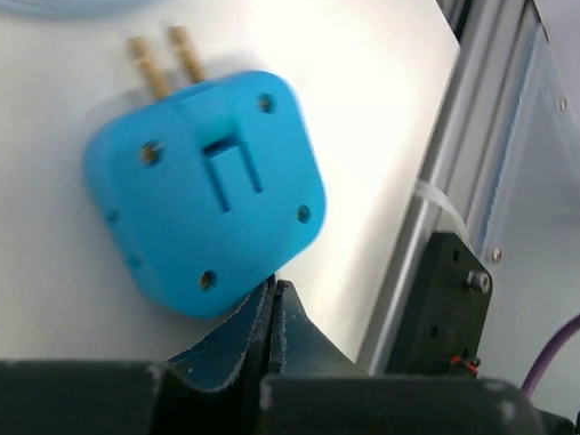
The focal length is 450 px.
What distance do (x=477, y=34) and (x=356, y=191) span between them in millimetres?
141

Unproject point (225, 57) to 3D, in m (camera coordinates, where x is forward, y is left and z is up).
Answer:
(0.139, 0.020, 0.049)

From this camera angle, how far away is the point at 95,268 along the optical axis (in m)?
0.11

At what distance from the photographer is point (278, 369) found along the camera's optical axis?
0.248ft

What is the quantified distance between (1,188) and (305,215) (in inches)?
3.25

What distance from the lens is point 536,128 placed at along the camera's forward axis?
12.65 inches

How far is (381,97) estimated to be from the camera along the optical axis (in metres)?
0.20

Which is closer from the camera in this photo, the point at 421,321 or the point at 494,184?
the point at 421,321

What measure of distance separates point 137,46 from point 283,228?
64 millimetres

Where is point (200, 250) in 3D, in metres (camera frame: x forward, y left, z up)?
(0.117, 0.023, -0.009)

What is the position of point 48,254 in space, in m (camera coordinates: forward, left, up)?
(0.105, 0.057, -0.009)

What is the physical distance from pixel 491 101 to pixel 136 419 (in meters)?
0.29

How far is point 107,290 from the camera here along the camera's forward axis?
0.12 metres

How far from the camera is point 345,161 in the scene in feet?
0.59

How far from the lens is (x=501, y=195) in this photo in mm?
280

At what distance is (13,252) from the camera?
0.10 metres

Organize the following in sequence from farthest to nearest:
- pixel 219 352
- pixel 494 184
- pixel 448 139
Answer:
pixel 494 184, pixel 448 139, pixel 219 352

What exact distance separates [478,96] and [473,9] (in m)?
0.05

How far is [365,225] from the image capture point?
191mm

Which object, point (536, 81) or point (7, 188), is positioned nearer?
point (7, 188)

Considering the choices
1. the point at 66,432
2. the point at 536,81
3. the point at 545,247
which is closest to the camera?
the point at 66,432

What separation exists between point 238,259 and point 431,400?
0.314 feet

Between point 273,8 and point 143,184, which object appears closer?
point 143,184
